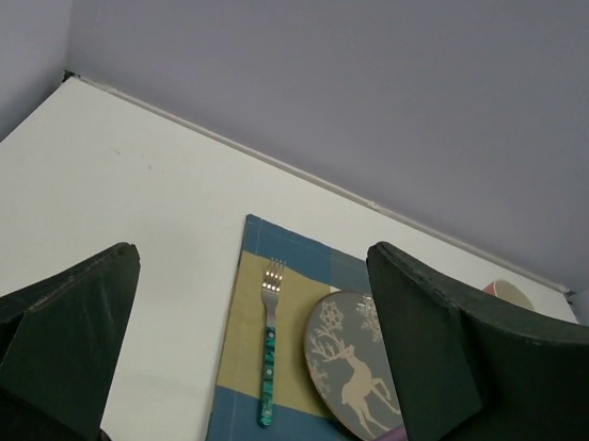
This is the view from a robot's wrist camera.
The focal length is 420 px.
If I'm looking through this camera, how far away is the placemat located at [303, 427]?
=> 44.4 cm
Along the approach direction, how far must the gripper still advance to reach the plate located at [346, 356]?
=> 10.2 cm
Sideways, where's the plate located at [346, 356] compared to the fingertips?
=> 10.3 cm right
sideways offset the placemat vs gripper
=> 4.2 cm right
